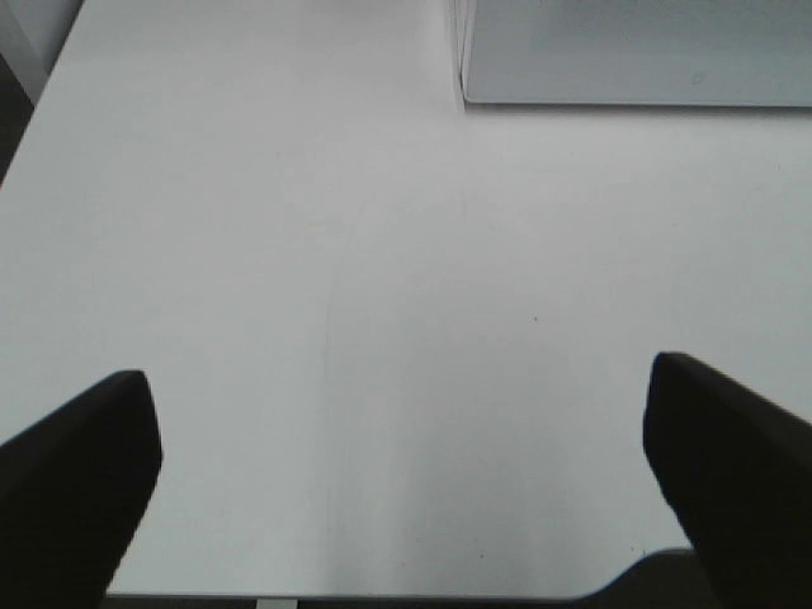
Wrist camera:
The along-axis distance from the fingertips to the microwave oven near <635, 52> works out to 15.2 in.
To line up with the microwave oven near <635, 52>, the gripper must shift right.
